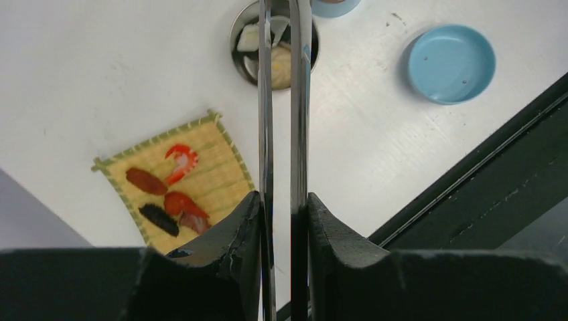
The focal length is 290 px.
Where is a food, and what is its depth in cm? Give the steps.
Pixel: (143, 180)
Edges: (128, 170), (164, 194)
Size in the image = √((164 - 128)² + (194 - 170)²) = 43 px
Physical size ≈ 6.6 cm
Distance from the camera = focal length × physical size / size in the image = 290 × 6.6 / 43 = 44.5 cm
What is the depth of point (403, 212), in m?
0.479
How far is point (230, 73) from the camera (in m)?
0.431
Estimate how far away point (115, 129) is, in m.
0.454
